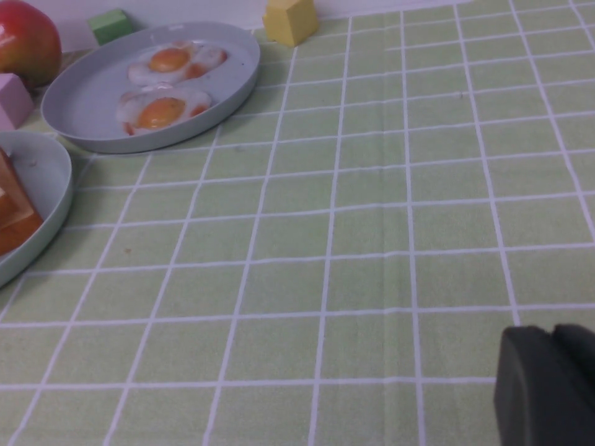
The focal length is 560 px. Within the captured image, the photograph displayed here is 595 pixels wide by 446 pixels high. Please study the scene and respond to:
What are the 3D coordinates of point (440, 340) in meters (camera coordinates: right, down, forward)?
(0.069, 0.057, 0.269)

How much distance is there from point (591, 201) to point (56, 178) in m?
0.359

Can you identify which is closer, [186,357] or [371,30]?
[186,357]

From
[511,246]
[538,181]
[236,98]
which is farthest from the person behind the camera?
[236,98]

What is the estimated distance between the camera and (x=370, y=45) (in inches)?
19.29

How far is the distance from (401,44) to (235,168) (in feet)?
0.635

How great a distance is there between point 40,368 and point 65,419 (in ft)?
0.128

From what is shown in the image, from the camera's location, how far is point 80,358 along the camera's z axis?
0.302 m

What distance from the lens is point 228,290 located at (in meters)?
0.318

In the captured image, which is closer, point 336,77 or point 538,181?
point 538,181

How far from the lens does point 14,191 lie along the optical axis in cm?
39.0

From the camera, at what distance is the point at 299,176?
37.9 centimetres

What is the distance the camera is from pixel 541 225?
308mm

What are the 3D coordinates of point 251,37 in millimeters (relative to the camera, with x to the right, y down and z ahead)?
(-40, -163, 499)

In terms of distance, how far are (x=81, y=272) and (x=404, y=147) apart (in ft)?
0.730

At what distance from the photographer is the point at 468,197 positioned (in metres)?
0.335

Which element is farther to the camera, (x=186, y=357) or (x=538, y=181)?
(x=538, y=181)

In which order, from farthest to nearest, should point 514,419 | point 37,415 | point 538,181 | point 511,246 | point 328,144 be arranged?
point 328,144 > point 538,181 > point 511,246 > point 37,415 > point 514,419

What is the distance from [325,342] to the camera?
280mm

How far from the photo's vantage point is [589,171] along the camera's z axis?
0.330 meters

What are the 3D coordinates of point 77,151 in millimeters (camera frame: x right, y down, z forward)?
(-173, -56, 454)

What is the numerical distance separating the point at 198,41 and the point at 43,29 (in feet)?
0.444

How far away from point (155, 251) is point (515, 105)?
0.263 m
